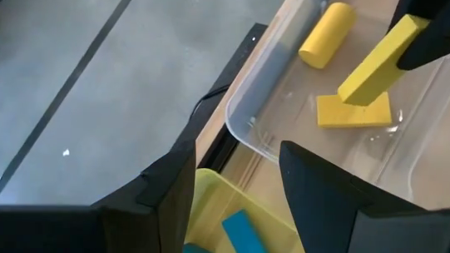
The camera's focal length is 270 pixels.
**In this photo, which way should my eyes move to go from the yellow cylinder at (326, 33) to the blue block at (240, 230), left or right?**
left

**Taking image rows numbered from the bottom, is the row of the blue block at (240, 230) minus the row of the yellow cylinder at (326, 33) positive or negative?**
negative

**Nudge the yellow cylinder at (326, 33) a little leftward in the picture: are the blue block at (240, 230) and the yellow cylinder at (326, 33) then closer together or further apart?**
closer together

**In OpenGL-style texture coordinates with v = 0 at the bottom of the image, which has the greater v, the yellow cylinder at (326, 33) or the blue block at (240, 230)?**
the yellow cylinder

